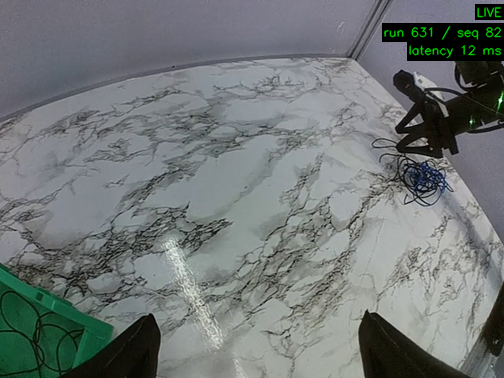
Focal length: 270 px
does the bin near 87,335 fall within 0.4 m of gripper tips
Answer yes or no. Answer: yes
